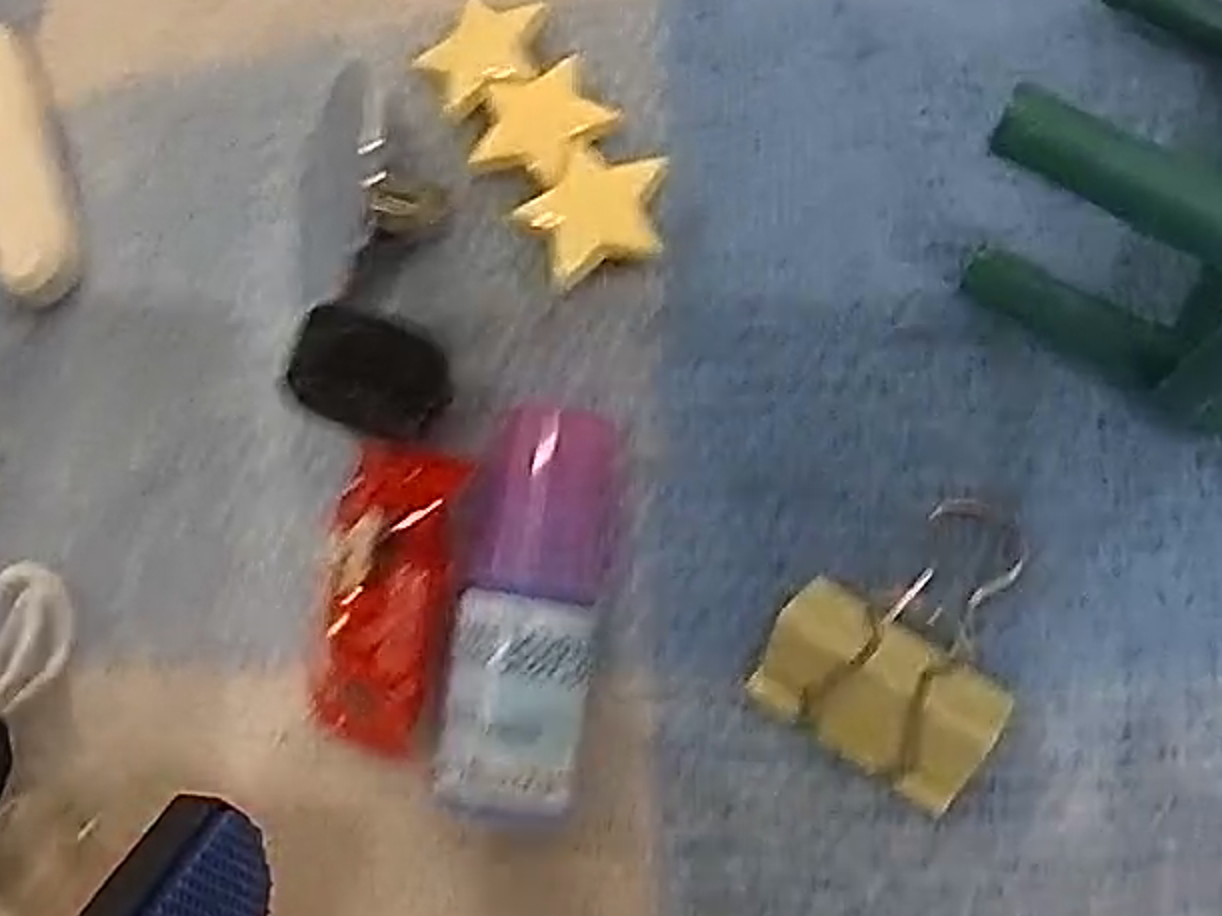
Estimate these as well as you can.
If the gripper were directly over the gold binder clip but should be over the purple-capped bottle near (549, 477), which way should it shift to correct the error, right or left?
Left

Which side edge of the image is the purple-capped bottle near (549, 477) not nearer to than the gold binder clip, left or right?
Right

